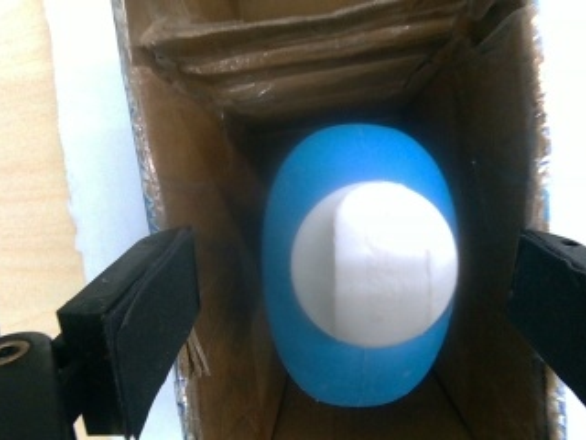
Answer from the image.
camera depth of the open cardboard box located at (202, 228):
13.4 centimetres
camera depth of the white rounded plug located at (374, 266):
6.8 centimetres
camera depth of the spot at (136, 338):
6.8 centimetres
camera depth of the spot at (303, 349):
10.1 centimetres
